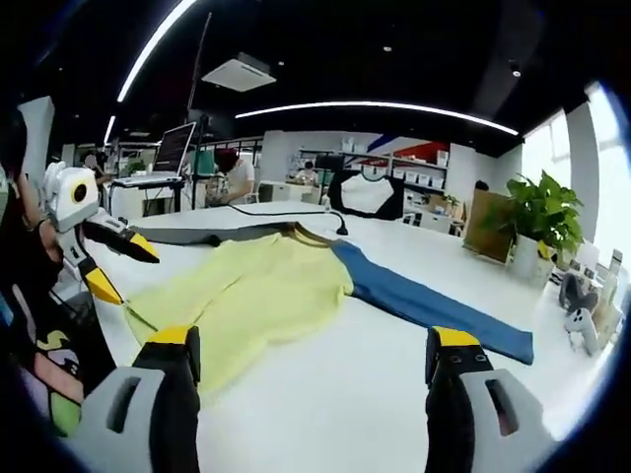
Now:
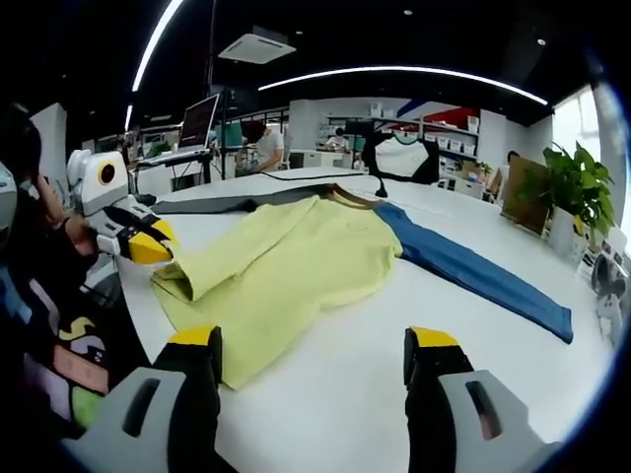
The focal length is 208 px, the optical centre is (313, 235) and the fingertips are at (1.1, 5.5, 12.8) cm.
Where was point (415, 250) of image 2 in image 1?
[366, 289]
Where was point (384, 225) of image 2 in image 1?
[339, 263]
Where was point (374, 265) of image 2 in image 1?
[324, 303]
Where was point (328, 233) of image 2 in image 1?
[286, 270]
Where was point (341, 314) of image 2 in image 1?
[289, 349]
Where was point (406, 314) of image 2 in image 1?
[356, 350]
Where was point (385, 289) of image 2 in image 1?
[334, 325]
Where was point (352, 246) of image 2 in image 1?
[306, 284]
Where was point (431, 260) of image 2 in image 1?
[380, 298]
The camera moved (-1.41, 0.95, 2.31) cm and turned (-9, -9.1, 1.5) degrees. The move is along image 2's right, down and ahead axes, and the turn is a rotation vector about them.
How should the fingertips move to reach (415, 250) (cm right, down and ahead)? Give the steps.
Same point in image 1: (366, 289)
Lens distortion: too large to triangulate
Depth by eye ≈ 25.6 cm
Right of the camera ≈ 13.7 cm
Down from the camera ≈ 2.0 cm
Offset = (right, down, depth) − fingertips = (13.7, 2.0, 25.6) − (1.1, 5.5, 12.8) = (12.6, -3.5, 12.8) cm
If I closed now, would that point be between the fingertips? no
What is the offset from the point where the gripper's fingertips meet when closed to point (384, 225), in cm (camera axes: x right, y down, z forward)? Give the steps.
Same point in image 1: (339, 263)
Lens distortion: too large to triangulate
Depth by eye ≈ 35.0 cm
Right of the camera ≈ 12.3 cm
Down from the camera ≈ -1.8 cm
Offset = (right, down, depth) − fingertips = (12.3, -1.8, 35.0) − (1.1, 5.5, 12.8) = (11.2, -7.3, 22.2) cm
If I closed now, would that point be between the fingertips? no
